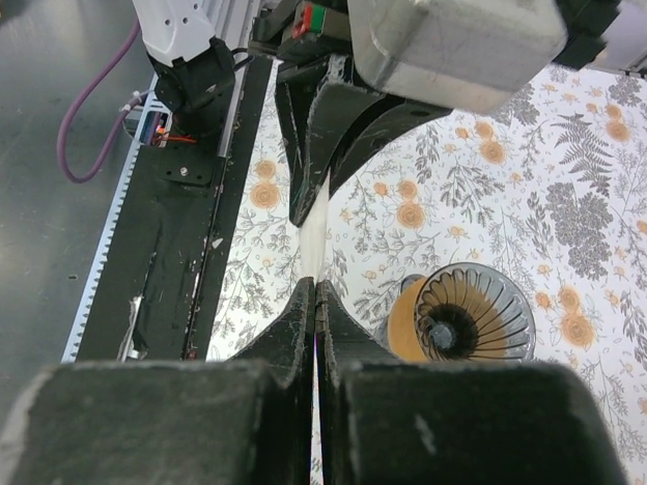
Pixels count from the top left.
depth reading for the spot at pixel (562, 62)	10.2 cm
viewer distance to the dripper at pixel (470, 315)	40.5 cm
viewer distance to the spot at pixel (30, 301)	46.0 cm
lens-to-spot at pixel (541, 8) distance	8.6 cm
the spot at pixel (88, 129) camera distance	54.9 cm
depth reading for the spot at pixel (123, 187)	52.5 cm
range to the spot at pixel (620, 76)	72.3 cm
